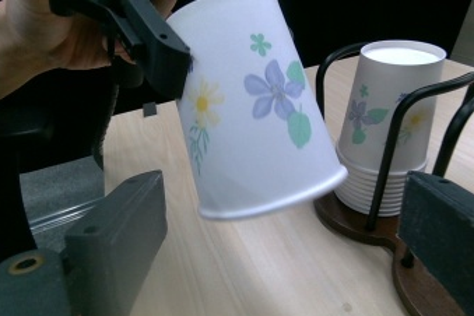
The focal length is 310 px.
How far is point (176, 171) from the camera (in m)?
0.343
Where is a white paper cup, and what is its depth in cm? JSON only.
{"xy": [267, 165], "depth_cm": 11.1}
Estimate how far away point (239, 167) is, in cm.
11.3
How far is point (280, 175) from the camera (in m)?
0.111
